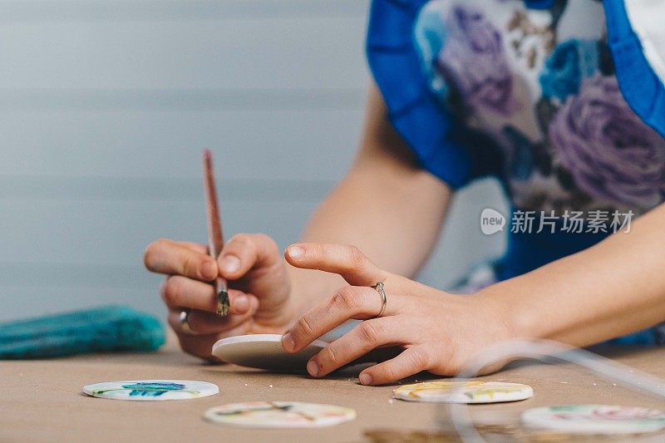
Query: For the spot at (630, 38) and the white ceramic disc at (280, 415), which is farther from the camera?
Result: spot at (630, 38)
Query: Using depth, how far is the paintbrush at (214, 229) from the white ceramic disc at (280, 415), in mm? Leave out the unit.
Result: 339
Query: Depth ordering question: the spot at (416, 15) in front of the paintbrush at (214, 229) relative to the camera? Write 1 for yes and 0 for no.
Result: 0
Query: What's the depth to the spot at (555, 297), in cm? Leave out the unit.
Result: 101
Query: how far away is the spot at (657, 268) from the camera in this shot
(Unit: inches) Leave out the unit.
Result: 41
